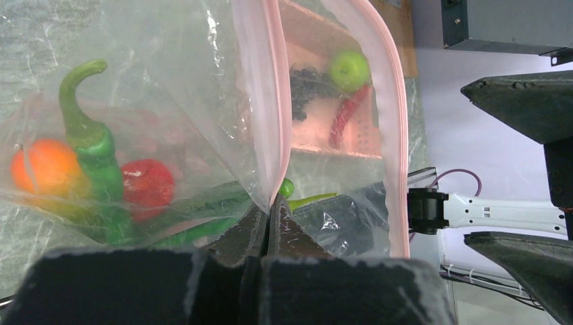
Pixel x=113, y=67 and pixel x=457, y=156: which of them is farther from the lens?
Pixel x=457, y=156.

Estimate how far from the lens the zip-top bag @ x=168, y=81 is. I need it in meters. No need to be exact.
0.34 meters.

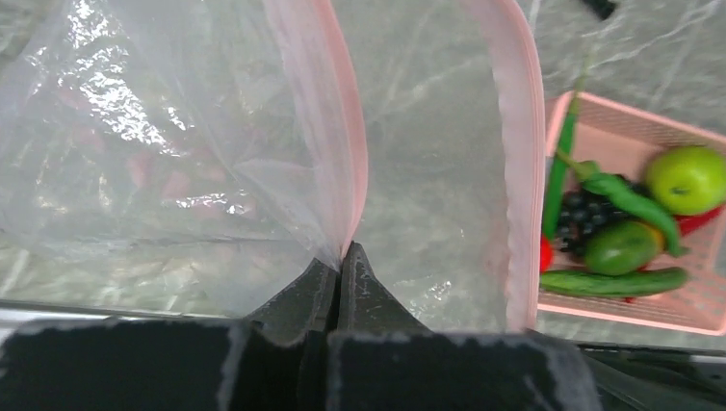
Pixel x=660, y=51 and the zip-top bag @ x=149, y=141: which of them is farther from the lens?
Pixel x=660, y=51.

Estimate how far from the lens the pink basket @ x=650, y=314 is. I need it in meters. No need to be exact.
0.46 meters.

